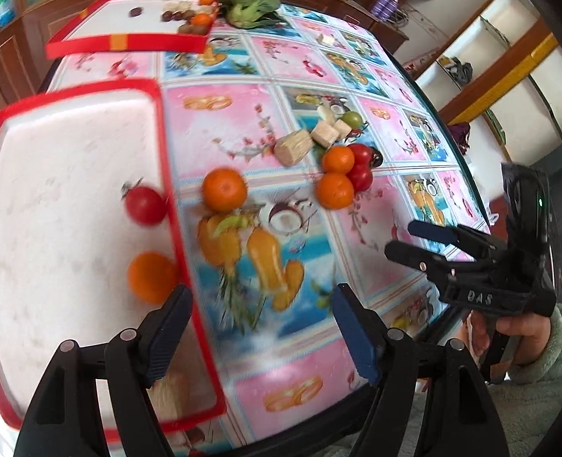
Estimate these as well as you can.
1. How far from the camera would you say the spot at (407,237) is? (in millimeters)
268 mm
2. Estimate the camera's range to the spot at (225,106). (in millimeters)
226 mm
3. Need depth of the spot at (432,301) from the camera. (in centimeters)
24.7 cm
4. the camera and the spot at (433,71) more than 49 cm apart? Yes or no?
Yes
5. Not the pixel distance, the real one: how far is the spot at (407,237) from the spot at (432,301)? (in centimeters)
9.3 cm
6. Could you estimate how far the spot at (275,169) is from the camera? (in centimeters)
22.3 cm
